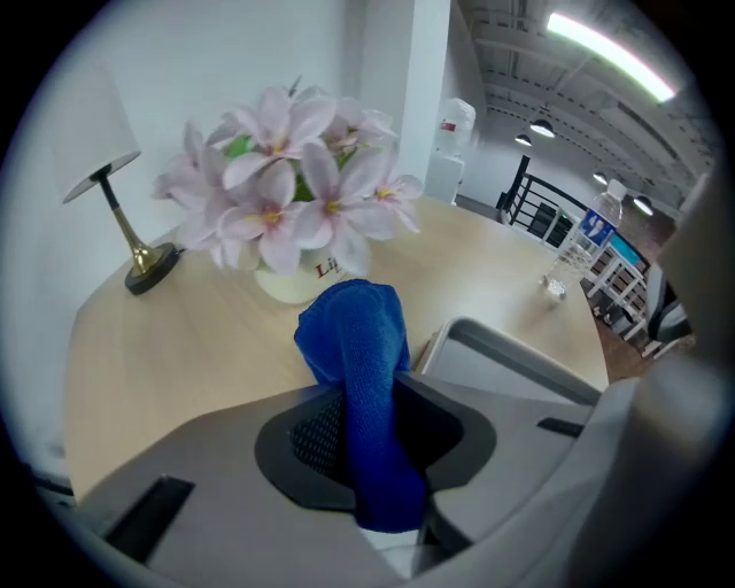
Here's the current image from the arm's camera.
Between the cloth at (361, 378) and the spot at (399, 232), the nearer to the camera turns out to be the cloth at (361, 378).
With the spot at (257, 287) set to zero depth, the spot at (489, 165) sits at 267.7 centimeters.
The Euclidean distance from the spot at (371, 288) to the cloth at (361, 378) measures 5.6 centimeters.
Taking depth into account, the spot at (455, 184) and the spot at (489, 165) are 322.5 centimeters apart.
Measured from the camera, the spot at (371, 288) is 11.4 centimeters away.
